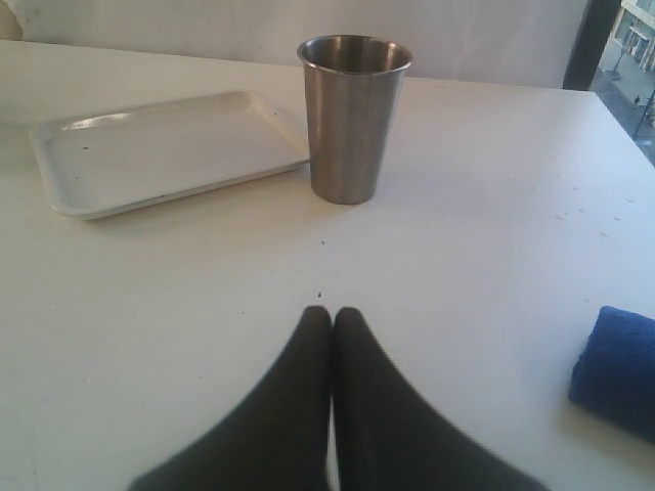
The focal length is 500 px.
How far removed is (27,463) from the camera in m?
0.26

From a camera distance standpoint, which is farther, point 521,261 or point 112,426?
point 521,261

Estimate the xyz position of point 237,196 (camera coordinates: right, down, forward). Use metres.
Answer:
(-0.081, -0.024, 0.461)

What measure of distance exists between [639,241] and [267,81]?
486mm

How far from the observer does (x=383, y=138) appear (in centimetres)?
41.6

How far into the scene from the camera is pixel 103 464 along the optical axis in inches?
10.18

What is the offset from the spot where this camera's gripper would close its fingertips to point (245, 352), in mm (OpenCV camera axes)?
(-53, 48, 198)

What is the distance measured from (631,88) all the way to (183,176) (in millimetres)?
2649

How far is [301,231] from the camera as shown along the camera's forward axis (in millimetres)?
422

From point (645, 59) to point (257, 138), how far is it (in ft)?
9.02

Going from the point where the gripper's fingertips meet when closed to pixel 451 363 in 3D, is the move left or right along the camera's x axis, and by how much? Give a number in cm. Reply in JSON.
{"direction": "right", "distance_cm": 7.7}

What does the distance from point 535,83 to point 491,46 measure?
8.7cm

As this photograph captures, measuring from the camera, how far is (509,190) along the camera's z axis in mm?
487

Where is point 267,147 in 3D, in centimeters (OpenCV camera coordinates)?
(-6.2, -8.0, 53.7)

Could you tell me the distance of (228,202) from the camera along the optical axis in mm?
454

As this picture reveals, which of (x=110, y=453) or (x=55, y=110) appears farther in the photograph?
(x=55, y=110)

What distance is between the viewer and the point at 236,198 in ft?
1.51

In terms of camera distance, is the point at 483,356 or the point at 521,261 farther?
the point at 521,261

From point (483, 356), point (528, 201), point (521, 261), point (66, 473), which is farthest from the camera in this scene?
point (528, 201)

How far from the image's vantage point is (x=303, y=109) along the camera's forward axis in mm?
623

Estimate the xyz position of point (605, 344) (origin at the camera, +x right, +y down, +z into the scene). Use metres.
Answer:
(0.151, 0.065, 0.275)

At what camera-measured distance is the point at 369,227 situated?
0.43 m

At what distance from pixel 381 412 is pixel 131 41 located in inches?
31.99

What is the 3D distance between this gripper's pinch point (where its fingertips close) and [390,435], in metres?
0.05

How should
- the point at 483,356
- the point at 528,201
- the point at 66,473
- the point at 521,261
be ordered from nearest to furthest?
the point at 66,473 → the point at 483,356 → the point at 521,261 → the point at 528,201

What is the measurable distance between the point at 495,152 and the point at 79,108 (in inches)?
18.97

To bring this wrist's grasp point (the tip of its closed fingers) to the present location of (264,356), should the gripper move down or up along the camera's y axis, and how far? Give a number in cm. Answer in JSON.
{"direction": "down", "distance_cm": 5.0}
